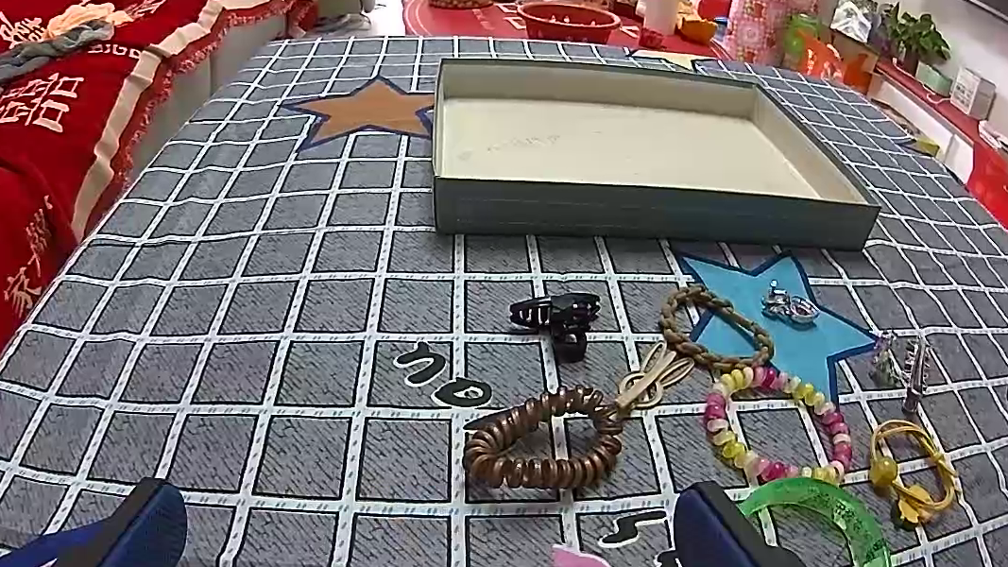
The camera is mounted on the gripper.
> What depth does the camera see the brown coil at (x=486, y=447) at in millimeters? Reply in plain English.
Approximately 205 millimetres.
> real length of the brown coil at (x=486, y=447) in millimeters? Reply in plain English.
Approximately 56 millimetres.
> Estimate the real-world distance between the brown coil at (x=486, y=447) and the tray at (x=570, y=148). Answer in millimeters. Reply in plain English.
approx 260 millimetres
